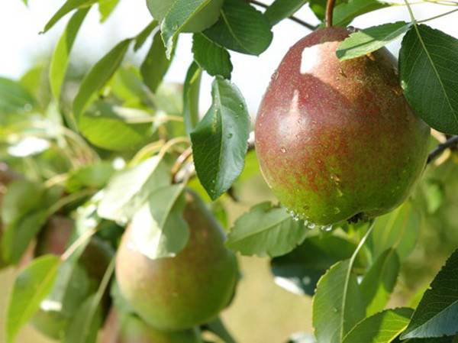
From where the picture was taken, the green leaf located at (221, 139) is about 591 mm away.
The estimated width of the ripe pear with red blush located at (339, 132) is 71 mm.
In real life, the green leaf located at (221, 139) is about 55 mm long.
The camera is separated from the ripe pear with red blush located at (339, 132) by 552 mm.
